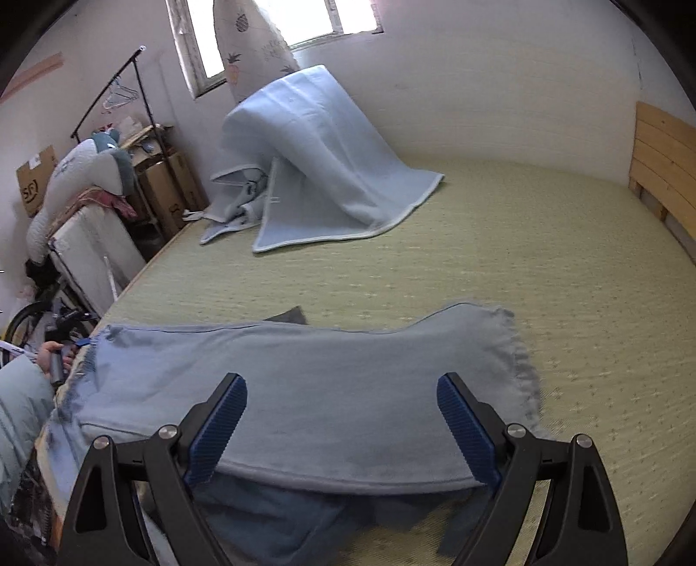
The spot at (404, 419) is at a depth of 9 inches.
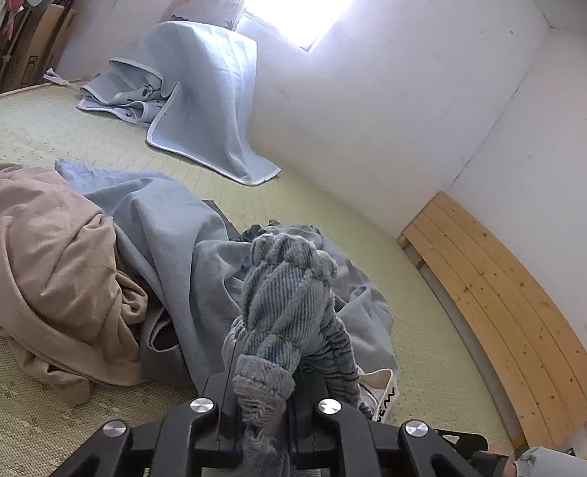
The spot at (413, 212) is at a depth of 66 inches.
